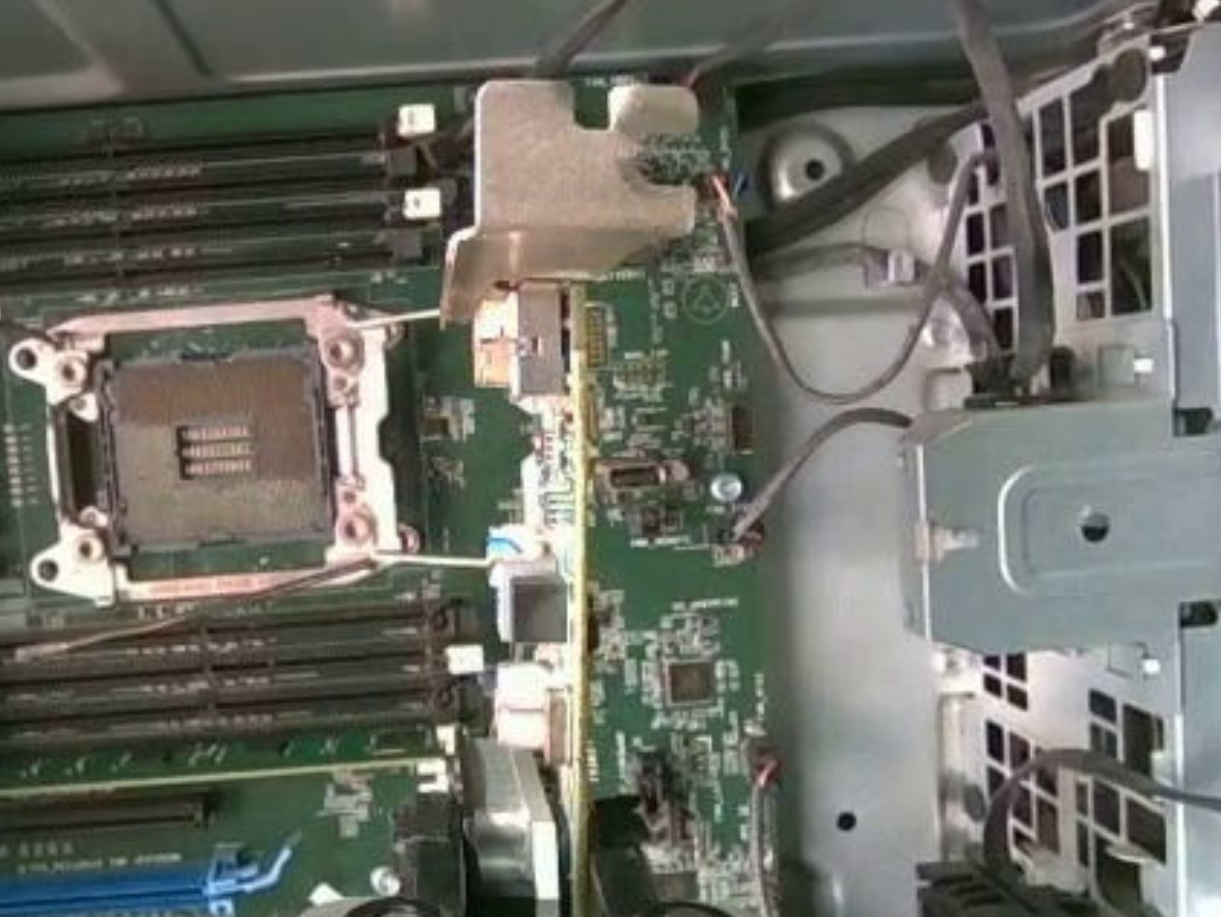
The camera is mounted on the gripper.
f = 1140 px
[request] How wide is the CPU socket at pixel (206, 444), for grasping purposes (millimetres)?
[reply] 86 millimetres
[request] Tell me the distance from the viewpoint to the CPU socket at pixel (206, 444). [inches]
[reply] 11.8 inches
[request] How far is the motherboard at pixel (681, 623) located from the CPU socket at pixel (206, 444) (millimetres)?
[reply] 135 millimetres
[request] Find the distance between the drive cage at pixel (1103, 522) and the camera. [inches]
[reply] 9.0 inches
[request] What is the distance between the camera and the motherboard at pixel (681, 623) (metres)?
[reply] 0.308 metres
